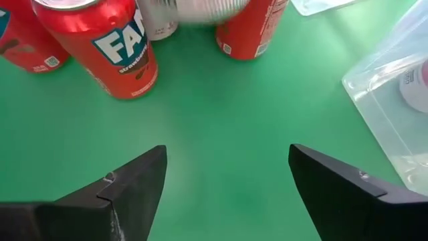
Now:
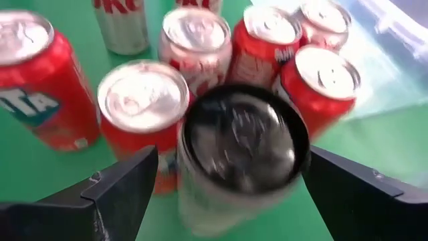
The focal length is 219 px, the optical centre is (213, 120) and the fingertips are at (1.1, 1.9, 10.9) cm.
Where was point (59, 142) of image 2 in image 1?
[29, 61]
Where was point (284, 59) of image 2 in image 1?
out of view
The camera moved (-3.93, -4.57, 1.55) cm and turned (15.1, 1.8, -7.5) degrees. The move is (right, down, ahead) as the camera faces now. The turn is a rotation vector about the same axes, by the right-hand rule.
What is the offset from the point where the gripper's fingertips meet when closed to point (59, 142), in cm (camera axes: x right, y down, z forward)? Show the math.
Same point in image 1: (29, 61)
Lens distortion: small
With the camera's turn undone = (29, 61) rotated by (-15.1, -1.8, 7.5) degrees = (32, 96)
Disparity in y = 96 − 142 = -46 px
Pixels from centre = 96 − 120 = -24 px
Depth = (focal length × move down − pixels from centre × move ahead) / disparity = (219 × (-4.57) − (-24) × 1.55) / (-46) = (-1000.83 − (-37.2)) / (-46) = -963.63 / (-46) = 20.9 cm
Right of the camera ≈ -14.9 cm
Down from the camera ≈ 2.1 cm
From the fingertips = (right, down, depth) − fingertips = (-14.9, 2.1, 20.9) − (1.1, 1.9, 10.9) = (-16.0, 0.2, 10.0) cm
Would closing now pinch that exact spot? no
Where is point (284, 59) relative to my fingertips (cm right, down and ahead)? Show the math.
Same point in image 1: out of view, so can't triangulate
Estimated depth ≈ 19.4 cm
Right of the camera = (x − centre x) × depth / focal length = (284 − 213) × 19.4 / 219 = 6.3 cm
Down from the camera = (y − centre y) × depth / focal length = (59 − 120) × 19.4 / 219 = -5.4 cm
From the fingertips = (right, down, depth) − fingertips = (6.3, -5.4, 19.4) − (1.1, 1.9, 10.9) = (5.2, -7.3, 8.5) cm
Would closing now pinch that exact spot? no
